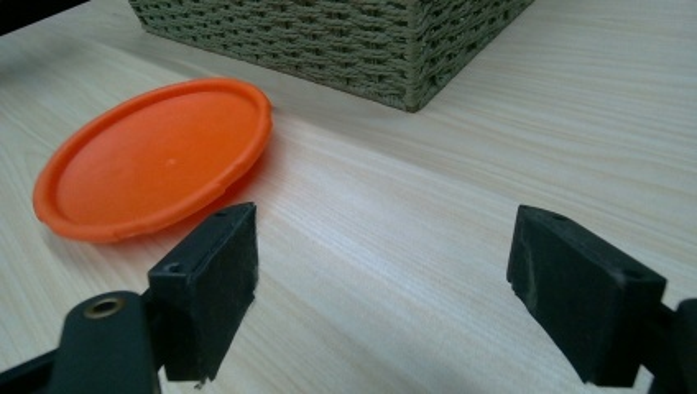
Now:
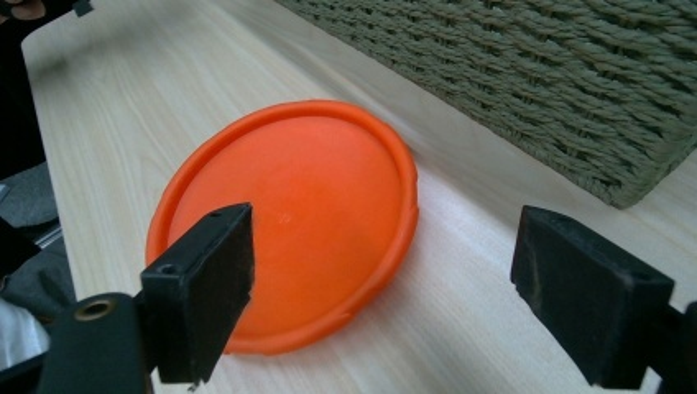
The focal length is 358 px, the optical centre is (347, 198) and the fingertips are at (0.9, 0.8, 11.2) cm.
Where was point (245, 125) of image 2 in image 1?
[127, 107]
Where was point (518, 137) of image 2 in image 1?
[345, 83]
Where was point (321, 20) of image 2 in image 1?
[198, 40]
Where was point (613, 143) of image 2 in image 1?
[391, 61]
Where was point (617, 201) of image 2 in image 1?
[408, 103]
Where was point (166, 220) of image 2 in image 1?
[52, 185]
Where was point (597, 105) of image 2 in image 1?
[373, 36]
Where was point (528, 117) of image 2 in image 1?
[345, 62]
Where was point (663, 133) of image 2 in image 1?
[406, 40]
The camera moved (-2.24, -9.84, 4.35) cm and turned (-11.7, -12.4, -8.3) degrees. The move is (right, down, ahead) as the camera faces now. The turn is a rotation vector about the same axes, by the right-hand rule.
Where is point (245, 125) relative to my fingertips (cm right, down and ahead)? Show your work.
In image 1: (127, 107)
Lens distortion: small
With the camera's turn undone = (127, 107) rotated by (11.7, 12.4, 8.3) degrees = (229, 12)
Parallax in y = 12 - 125 = -113 px
Pixels from centre = 12 - 198 = -186 px
Depth = (focal length * move down - pixels from centre * move ahead) / parallax = (358 * (-9.84) - (-186) * 4.35) / (-113) = (-3522.72 - (-809.1)) / (-113) = -2713.62 / (-113) = 24.0 cm
Right of the camera = (x - centre x) * depth / focal length = (245 - 347) * 24.0 / 358 = -6.8 cm
Down from the camera = (y - centre y) * depth / focal length = (125 - 198) * 24.0 / 358 = -4.9 cm
Offset = (right, down, depth) - fingertips = (-6.8, -4.9, 24.0) - (0.9, 0.8, 11.2) = (-7.7, -5.7, 12.8) cm
Between the fingers? no
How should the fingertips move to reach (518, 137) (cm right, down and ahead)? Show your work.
In image 1: (345, 83)
Lens distortion: small
With the camera's turn undone = (345, 83) rotated by (11.7, 12.4, 8.3) degrees = (452, -2)
Parallax in y = -2 - 137 = -139 px
Pixels from centre = -2 - 198 = -200 px
Depth = (focal length * move down - pixels from centre * move ahead) / parallax = (358 * (-9.84) - (-200) * 4.35) / (-139) = (-3522.72 - (-870)) / (-139) = -2652.72 / (-139) = 19.1 cm
Right of the camera = (x - centre x) * depth / focal length = (518 - 347) * 19.1 / 358 = 9.1 cm
Down from the camera = (y - centre y) * depth / focal length = (137 - 198) * 19.1 / 358 = -3.3 cm
Offset = (right, down, depth) - fingertips = (9.1, -3.3, 19.1) - (0.9, 0.8, 11.2) = (8.2, -4.1, 7.9) cm
Between the fingers? no
